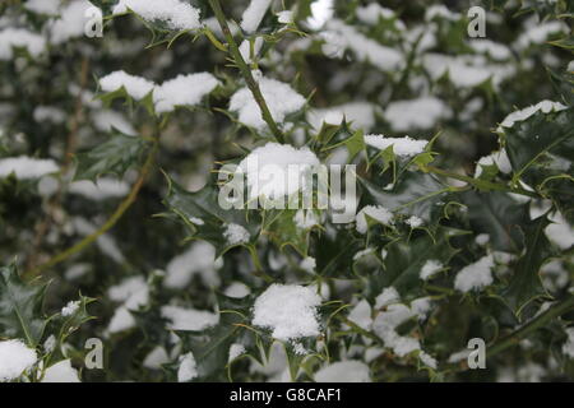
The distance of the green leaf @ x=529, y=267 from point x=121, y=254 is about 14.6 in.
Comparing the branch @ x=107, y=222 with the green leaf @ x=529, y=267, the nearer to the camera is the green leaf.
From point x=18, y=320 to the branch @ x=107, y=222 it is 6.8 in.
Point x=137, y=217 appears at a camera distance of 34.0 in.
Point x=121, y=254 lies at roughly 33.6 in from the camera.
